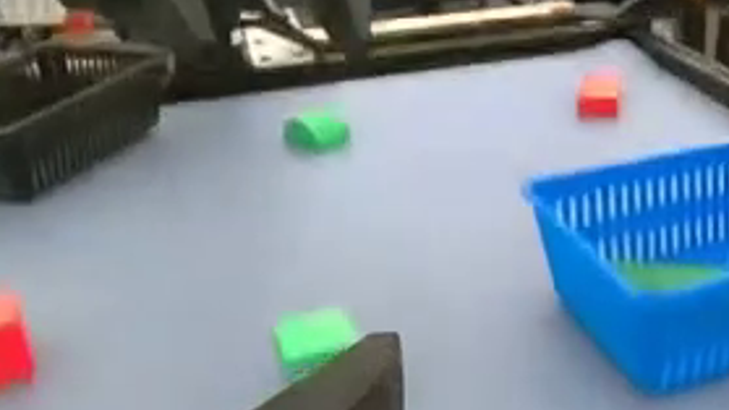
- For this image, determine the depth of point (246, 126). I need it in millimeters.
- About 639 mm
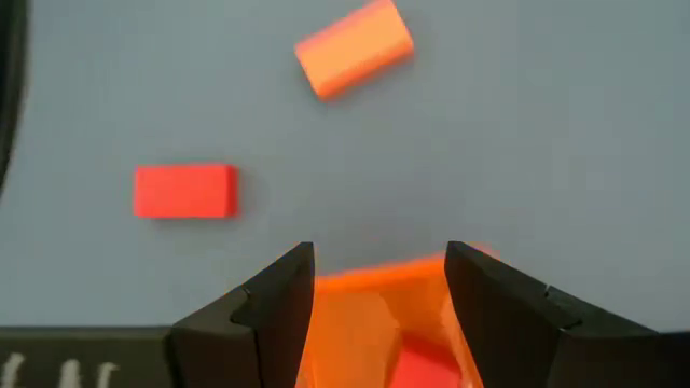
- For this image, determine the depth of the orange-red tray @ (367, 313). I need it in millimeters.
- About 190 mm
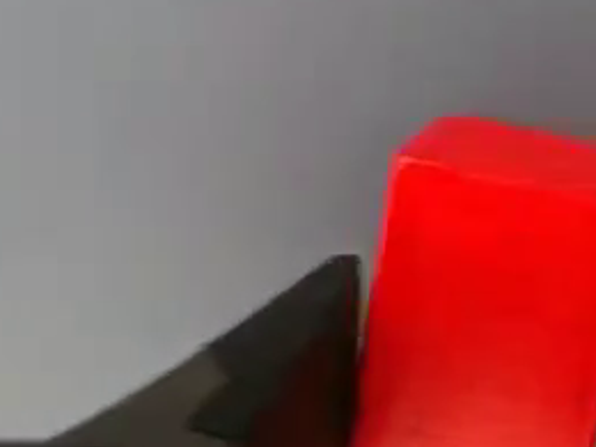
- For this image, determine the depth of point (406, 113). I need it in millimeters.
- About 105 mm
